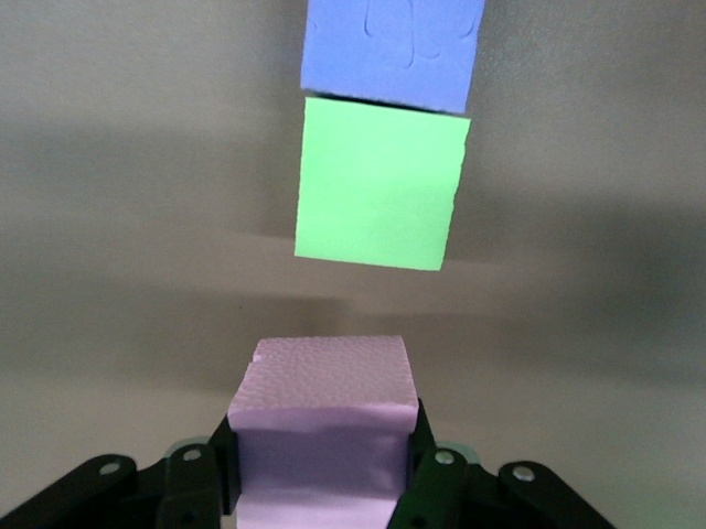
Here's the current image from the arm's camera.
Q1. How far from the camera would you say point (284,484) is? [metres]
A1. 0.13

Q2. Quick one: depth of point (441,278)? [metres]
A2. 0.23

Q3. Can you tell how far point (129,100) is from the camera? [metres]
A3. 0.20

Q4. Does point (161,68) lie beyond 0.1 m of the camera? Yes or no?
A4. yes

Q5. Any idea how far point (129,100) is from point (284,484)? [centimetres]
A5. 18

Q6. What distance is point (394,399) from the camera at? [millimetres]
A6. 126

